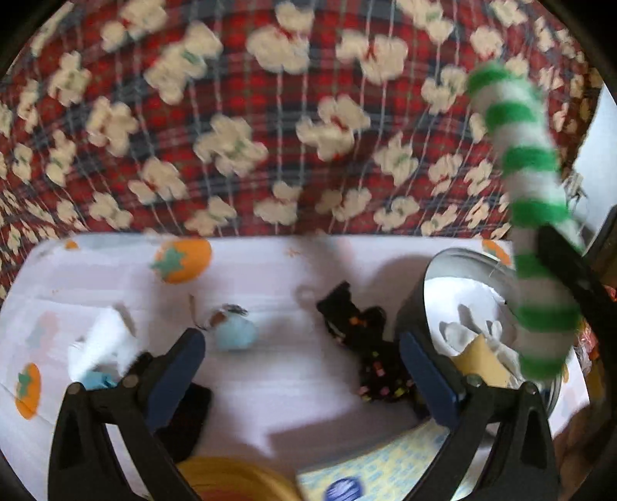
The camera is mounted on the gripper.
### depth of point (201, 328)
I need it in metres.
0.234 m

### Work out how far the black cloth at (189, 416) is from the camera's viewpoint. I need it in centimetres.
15.6 cm

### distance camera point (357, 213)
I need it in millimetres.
336 mm

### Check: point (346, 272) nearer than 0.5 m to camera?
Yes

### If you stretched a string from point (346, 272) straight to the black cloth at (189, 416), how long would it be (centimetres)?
25.6 cm

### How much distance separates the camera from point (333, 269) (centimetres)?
31.8 cm

